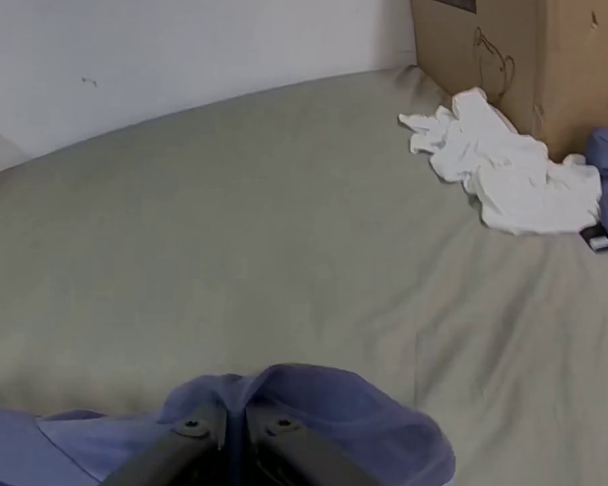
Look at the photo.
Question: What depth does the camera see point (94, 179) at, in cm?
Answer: roughly 74.4cm

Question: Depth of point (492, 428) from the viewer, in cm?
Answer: roughly 25.8cm

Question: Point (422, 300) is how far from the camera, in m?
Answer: roughly 0.366m

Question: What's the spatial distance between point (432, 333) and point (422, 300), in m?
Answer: roughly 0.039m

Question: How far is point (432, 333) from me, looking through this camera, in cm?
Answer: roughly 33.6cm

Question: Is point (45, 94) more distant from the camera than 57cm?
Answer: yes

